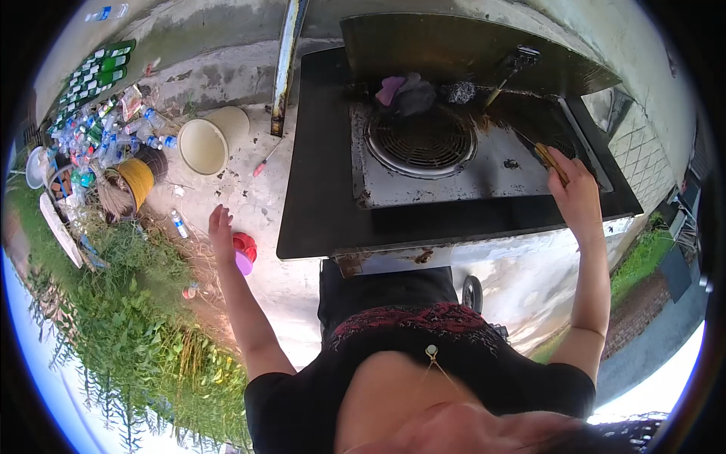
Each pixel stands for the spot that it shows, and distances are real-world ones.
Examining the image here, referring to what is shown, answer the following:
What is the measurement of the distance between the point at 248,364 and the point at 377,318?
0.23m

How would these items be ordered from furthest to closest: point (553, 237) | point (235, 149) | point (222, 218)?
point (235, 149), point (222, 218), point (553, 237)

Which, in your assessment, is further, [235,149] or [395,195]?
[235,149]

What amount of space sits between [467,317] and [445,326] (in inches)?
1.41

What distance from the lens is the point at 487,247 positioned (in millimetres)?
309

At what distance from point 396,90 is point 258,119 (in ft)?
2.54

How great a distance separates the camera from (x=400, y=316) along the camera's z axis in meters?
0.27

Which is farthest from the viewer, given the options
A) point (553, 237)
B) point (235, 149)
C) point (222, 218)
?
point (235, 149)

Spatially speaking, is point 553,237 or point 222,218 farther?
point 222,218

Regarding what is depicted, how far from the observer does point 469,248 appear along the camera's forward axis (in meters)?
0.31

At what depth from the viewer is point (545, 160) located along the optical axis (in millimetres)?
250

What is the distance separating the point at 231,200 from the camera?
3.844 ft

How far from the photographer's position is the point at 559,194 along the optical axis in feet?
0.72

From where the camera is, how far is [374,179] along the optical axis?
0.42 metres

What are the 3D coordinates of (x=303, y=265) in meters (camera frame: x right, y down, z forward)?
(-0.384, 0.237, 1.568)

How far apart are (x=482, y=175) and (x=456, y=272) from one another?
1.38 m

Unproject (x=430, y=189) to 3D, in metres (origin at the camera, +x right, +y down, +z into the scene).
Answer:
(0.127, -0.075, 0.399)

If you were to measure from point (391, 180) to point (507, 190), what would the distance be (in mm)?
232

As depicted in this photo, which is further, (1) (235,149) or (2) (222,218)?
(1) (235,149)

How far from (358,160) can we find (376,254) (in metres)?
0.20

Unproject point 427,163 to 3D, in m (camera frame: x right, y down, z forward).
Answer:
(0.130, -0.129, 0.418)

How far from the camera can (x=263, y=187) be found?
1.16 metres

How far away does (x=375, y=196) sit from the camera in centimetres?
40.7
